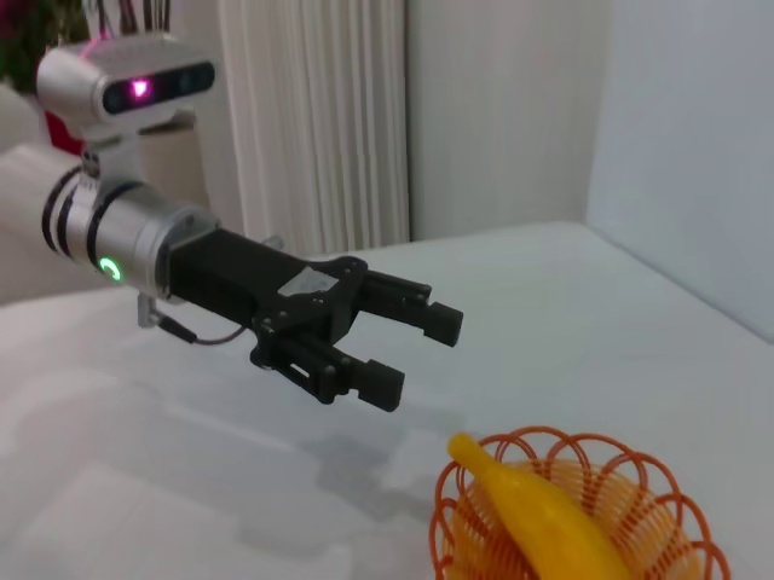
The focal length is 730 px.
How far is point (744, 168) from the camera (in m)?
0.56
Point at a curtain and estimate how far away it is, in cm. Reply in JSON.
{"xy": [316, 121], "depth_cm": 142.4}
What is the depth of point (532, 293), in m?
0.65
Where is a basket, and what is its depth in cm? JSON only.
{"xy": [659, 465], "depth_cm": 36.1}
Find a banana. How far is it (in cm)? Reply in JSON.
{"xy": [544, 515], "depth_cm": 34.2}
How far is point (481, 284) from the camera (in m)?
0.67
